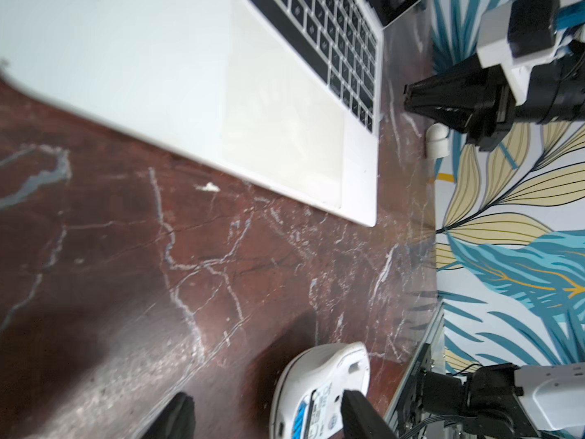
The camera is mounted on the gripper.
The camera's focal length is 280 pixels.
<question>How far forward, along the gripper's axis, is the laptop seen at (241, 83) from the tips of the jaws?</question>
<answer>Roughly 4.5 in</answer>
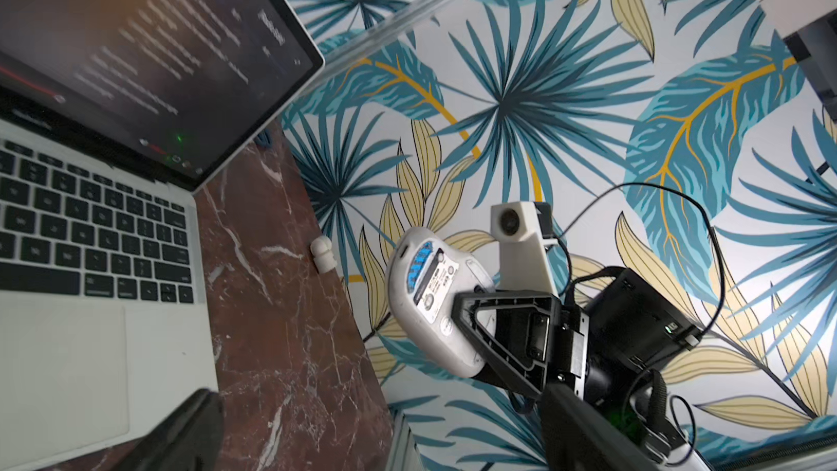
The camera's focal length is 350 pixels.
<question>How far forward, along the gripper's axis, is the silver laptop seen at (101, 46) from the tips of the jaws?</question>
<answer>Roughly 8.3 in</answer>
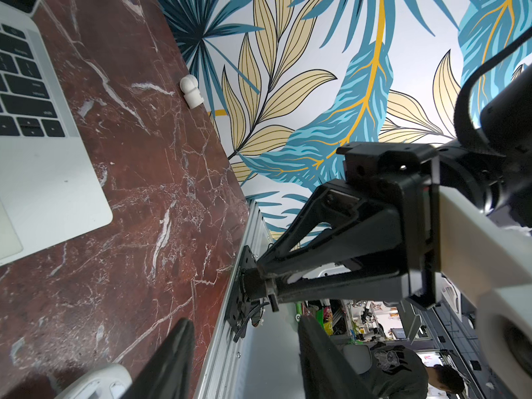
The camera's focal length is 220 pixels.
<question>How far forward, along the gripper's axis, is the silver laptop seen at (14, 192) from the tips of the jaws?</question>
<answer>Roughly 4.1 in</answer>
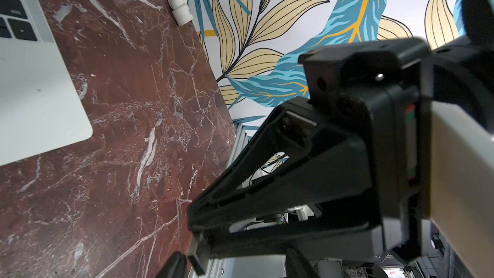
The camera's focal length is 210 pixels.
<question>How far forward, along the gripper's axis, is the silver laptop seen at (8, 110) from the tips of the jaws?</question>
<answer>Roughly 3.9 in</answer>
